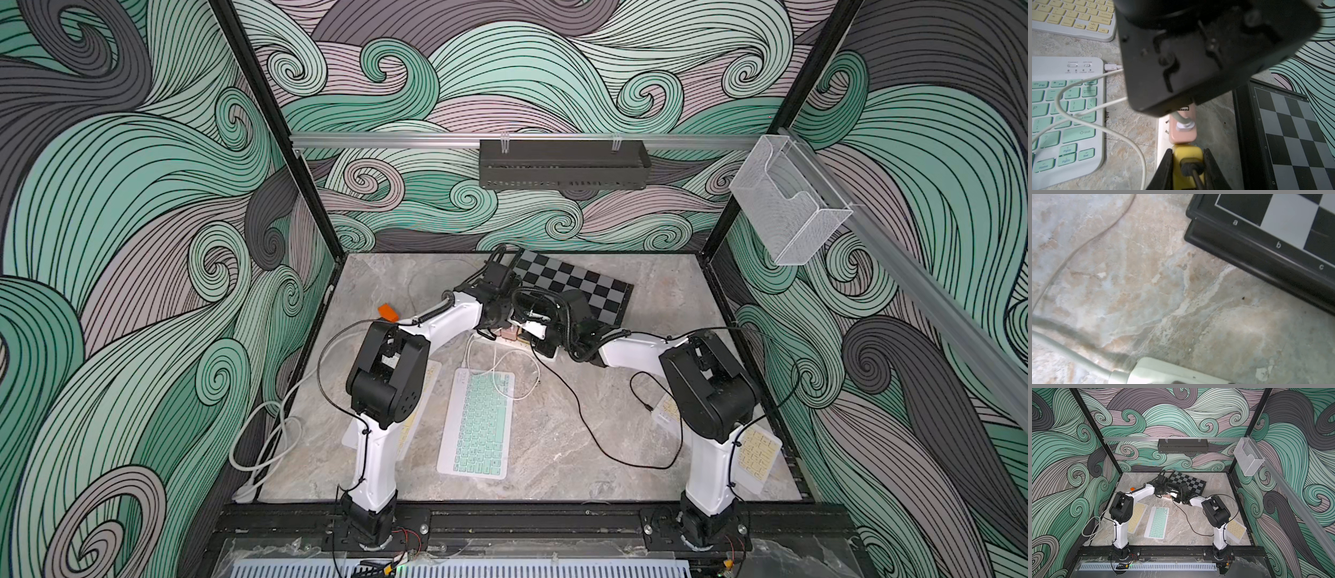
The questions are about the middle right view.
Do you think the spot at (1322, 215) or the spot at (1045, 217) is closer to the camera?
The spot at (1322, 215)
If I'm looking through this camera, how far away is the spot at (1084, 303)?
0.153 m
Give the depth of the spot at (1326, 194) relative to the camera.
0.130 m
Camera-to-spot at (1138, 227) range?
0.165 m
Tell me the distance between the spot at (1230, 308) and the spot at (1322, 215).
0.103 m
How far into the scene is the spot at (1230, 308), counting from the camera?
0.154 m
